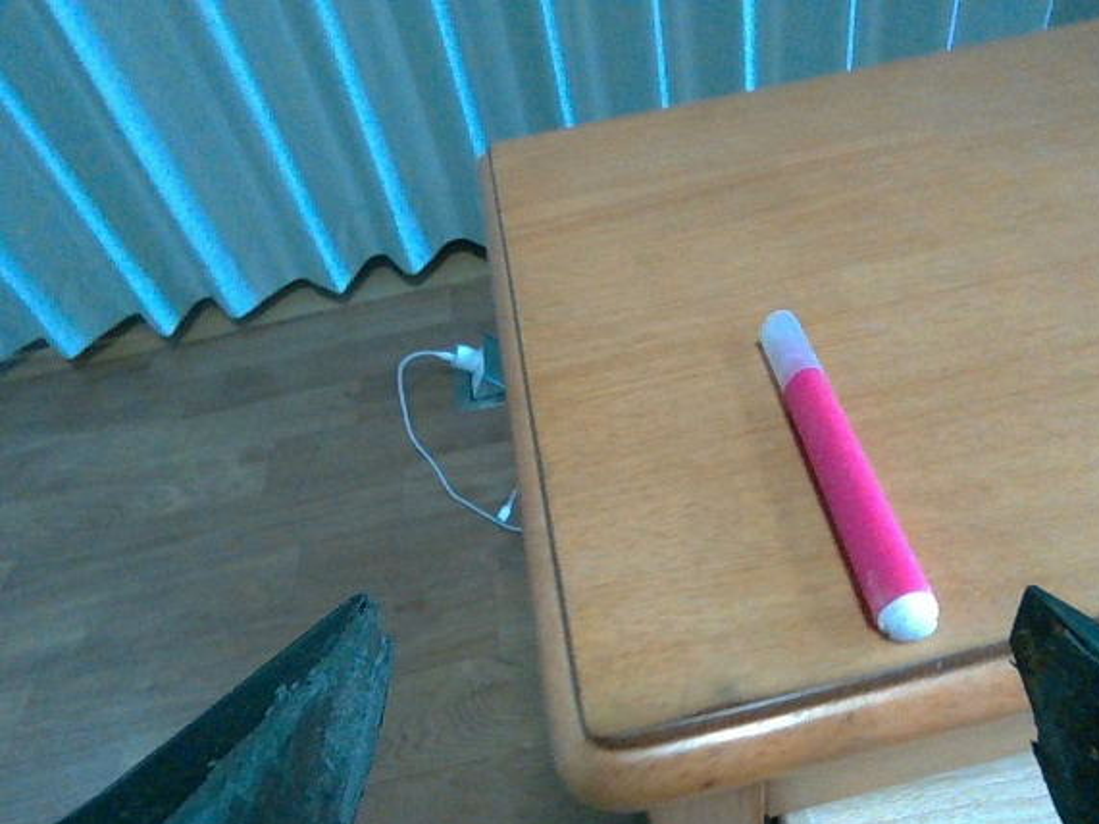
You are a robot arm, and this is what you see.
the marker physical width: 1.7 cm.
